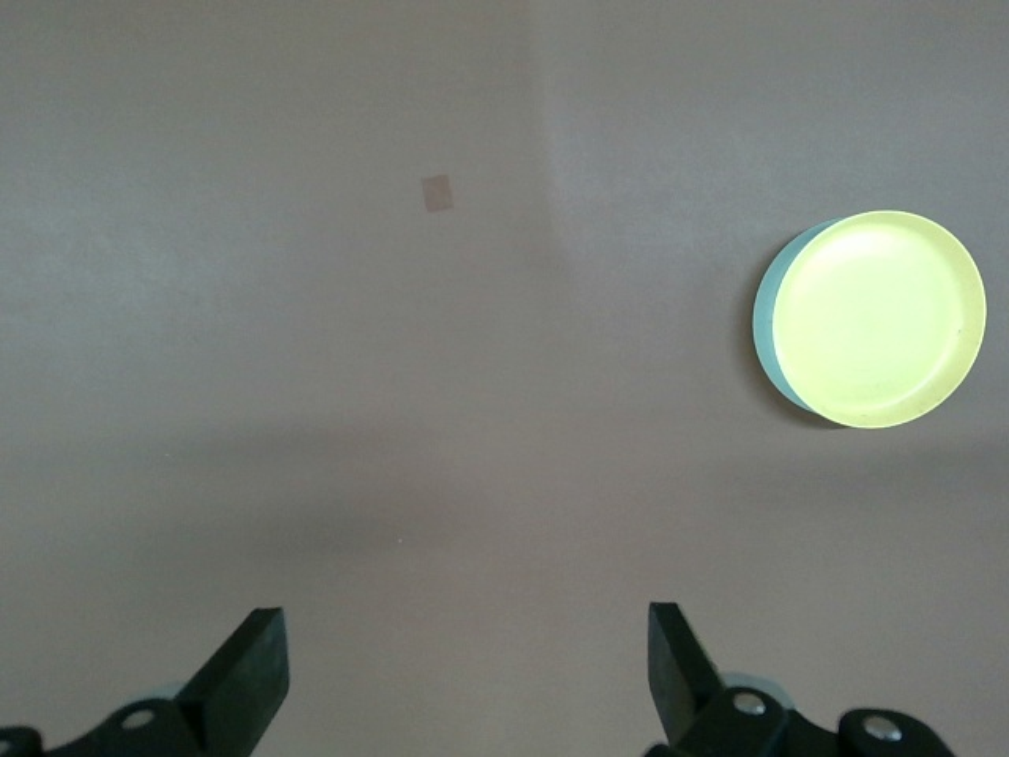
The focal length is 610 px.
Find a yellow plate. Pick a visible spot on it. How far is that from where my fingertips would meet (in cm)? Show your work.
Where the fingertips would meet: at (471, 616), depth ~ 16.4 cm
Yellow plate: at (880, 298), depth ~ 53.4 cm
Forward = object depth - fingertip depth = 53.4 - 16.4 = 37.0 cm
Right of the fingertips ~ 33.7 cm
Down from the fingertips ~ -13.8 cm
Total distance = sqrt(forward**2 + right**2 + down**2) = sqrt(37.0**2 + 33.7**2 + (-13.8)**2) = 51.9 cm
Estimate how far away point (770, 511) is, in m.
0.571
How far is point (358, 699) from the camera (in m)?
0.590
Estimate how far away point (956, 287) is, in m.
0.524
